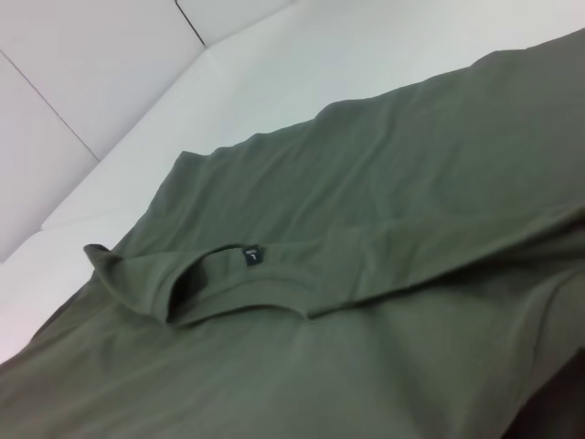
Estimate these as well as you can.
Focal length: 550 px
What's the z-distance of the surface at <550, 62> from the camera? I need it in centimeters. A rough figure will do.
About 44 centimeters
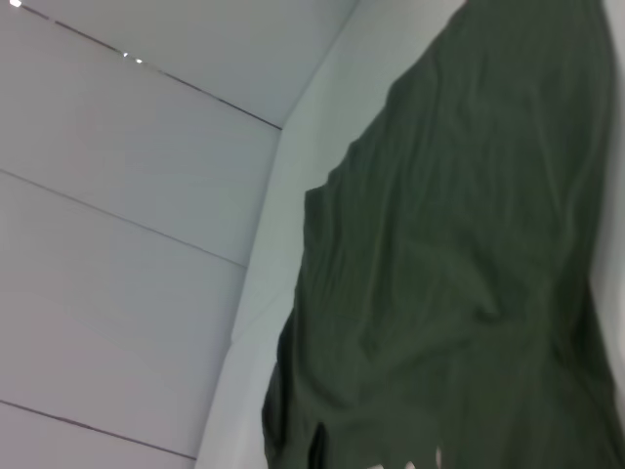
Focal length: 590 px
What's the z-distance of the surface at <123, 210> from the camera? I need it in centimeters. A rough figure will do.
About 120 centimeters
